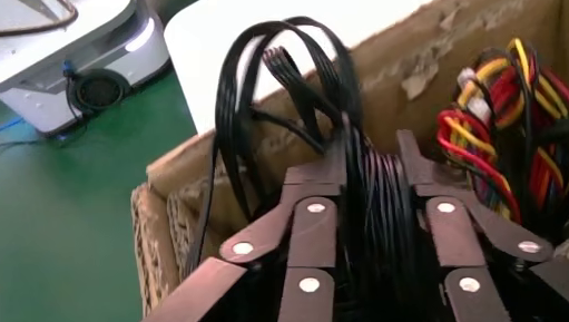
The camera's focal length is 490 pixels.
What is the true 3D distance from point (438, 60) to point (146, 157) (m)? Around 1.62 m.
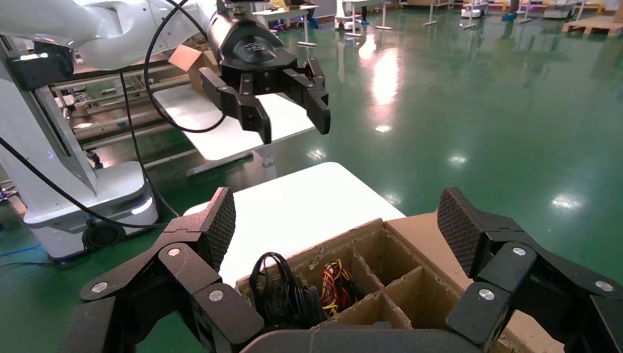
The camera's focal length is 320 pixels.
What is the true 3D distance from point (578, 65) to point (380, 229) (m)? Around 5.19 m.
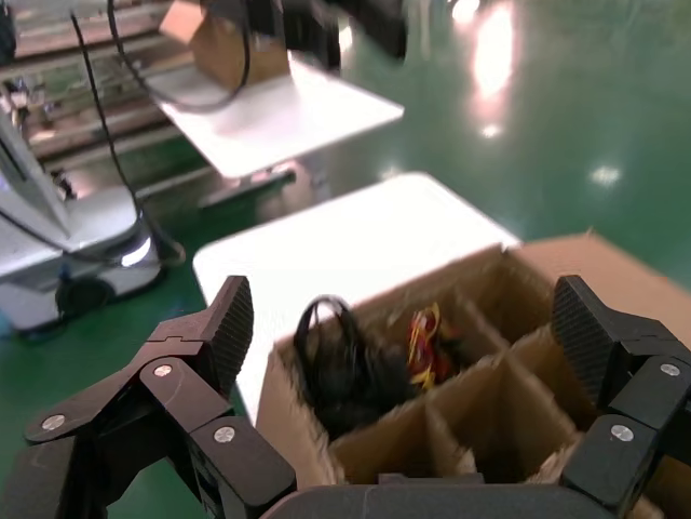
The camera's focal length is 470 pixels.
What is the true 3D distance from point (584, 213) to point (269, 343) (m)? Around 1.77 m.
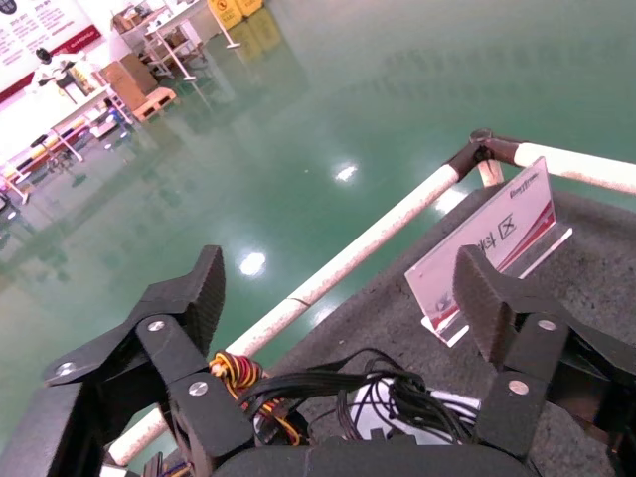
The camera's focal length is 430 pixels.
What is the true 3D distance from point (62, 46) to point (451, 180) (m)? Around 9.09 m.
